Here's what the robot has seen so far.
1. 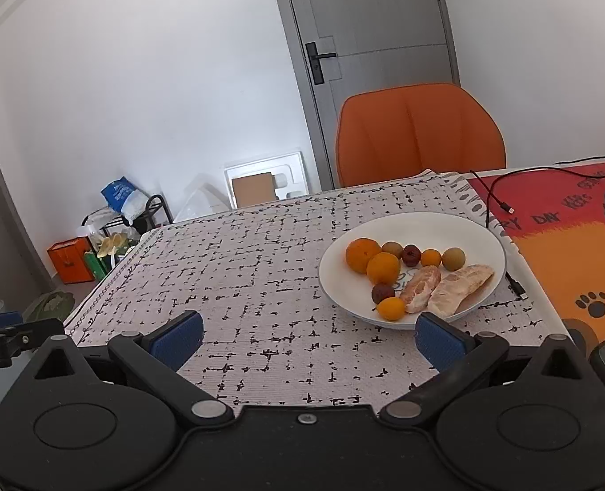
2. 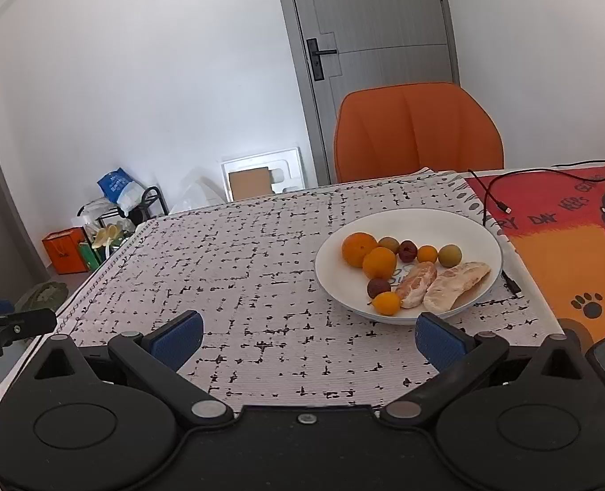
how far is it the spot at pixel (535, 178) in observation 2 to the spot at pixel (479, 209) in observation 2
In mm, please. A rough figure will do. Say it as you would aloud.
two hundred eighteen millimetres
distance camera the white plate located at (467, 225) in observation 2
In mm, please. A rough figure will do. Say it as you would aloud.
three hundred sixty-seven millimetres
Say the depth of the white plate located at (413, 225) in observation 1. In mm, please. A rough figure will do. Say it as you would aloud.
four hundred fifteen millimetres
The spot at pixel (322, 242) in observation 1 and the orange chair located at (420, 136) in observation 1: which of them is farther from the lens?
the orange chair located at (420, 136) in observation 1
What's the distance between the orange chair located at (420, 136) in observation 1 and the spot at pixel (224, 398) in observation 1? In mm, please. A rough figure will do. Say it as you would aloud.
eight hundred twenty millimetres
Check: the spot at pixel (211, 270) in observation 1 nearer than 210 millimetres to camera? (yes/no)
no
